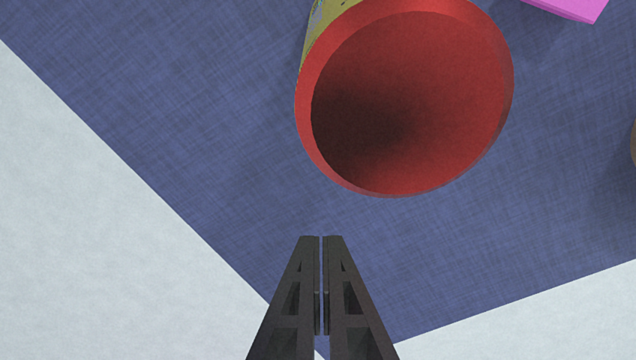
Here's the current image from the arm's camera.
**Test item: indicate whether the can is located left or right of the gripper.**
Right.

**Relative to where the hand is now, is pixel (550,219) left or right?**
Right.

**Is my hand nearer to pixel (606,64) or to pixel (376,200)?**
Pixel (376,200).

**Camera frame question: should the TCP go up or down to point at the can?**
Up.

**What forward advance puts the fingertips level with pixel (550,219)? Round it.**
13 cm.

**i need the depth for the can
Round it.**
8 cm.

